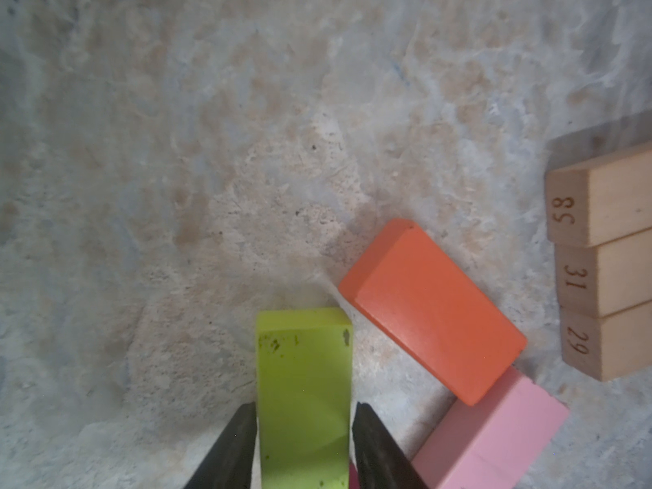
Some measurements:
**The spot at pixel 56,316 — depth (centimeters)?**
It's 7.8 centimetres away.

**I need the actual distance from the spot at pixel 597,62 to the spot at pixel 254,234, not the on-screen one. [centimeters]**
About 12.9 centimetres apart.

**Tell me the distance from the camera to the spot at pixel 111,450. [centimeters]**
That's 8.7 centimetres.

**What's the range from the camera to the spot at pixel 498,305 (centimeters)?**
I'd estimate 11.1 centimetres.

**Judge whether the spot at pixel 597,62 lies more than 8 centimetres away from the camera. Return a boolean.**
True

